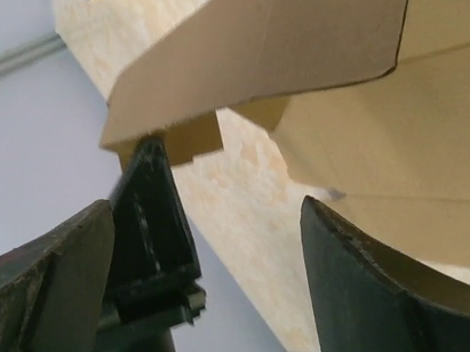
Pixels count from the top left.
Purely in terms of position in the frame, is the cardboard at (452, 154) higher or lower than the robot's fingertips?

Higher.

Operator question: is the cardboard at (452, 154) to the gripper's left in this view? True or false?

False.

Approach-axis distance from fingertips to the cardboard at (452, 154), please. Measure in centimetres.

8.0 centimetres.

